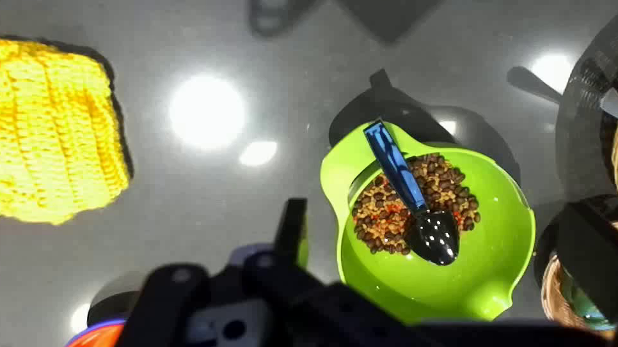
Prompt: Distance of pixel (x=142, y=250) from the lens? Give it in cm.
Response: 50.1 centimetres

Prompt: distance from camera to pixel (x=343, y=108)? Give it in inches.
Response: 18.3 inches

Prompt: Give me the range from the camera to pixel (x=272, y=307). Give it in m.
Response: 0.104 metres

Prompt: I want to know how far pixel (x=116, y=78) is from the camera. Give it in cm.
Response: 44.2 centimetres

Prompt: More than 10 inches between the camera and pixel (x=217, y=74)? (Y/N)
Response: Y

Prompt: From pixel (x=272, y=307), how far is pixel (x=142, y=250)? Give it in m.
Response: 0.431 metres

